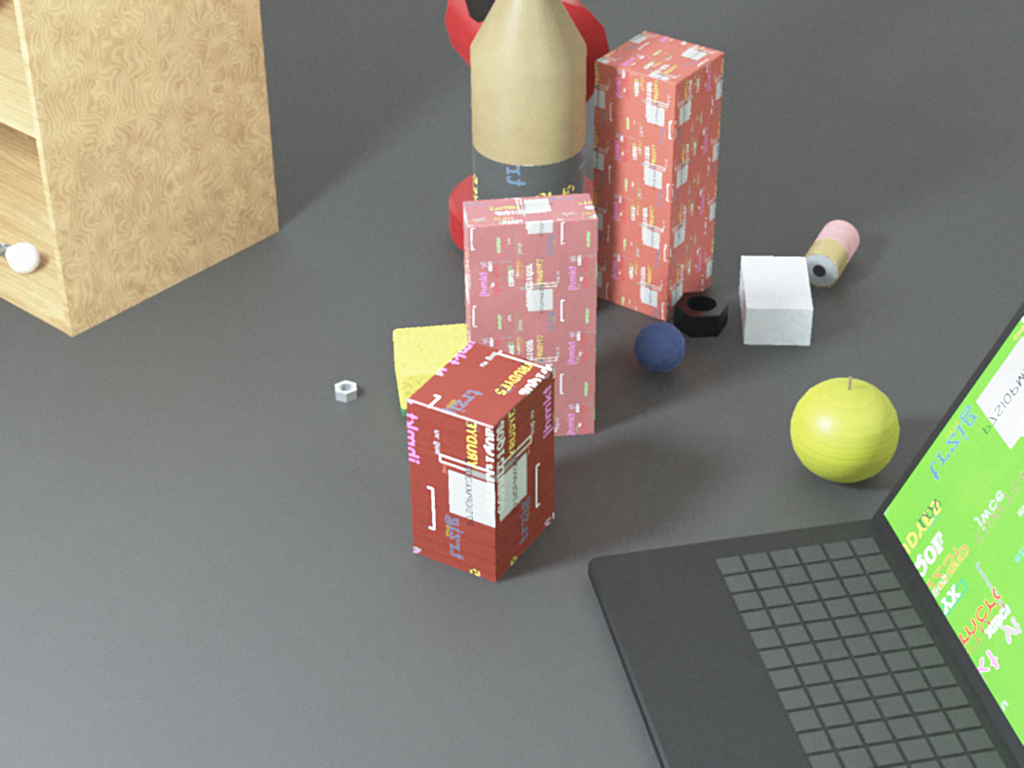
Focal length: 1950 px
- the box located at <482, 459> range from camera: 1.3 meters
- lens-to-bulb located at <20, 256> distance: 1.6 meters
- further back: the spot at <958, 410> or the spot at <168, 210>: the spot at <168, 210>
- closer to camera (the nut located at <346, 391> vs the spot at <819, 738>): the spot at <819, 738>
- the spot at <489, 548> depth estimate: 1.3 meters
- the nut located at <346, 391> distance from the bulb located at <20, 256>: 0.3 meters
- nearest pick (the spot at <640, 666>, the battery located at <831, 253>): the spot at <640, 666>
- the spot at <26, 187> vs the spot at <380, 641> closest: the spot at <380, 641>
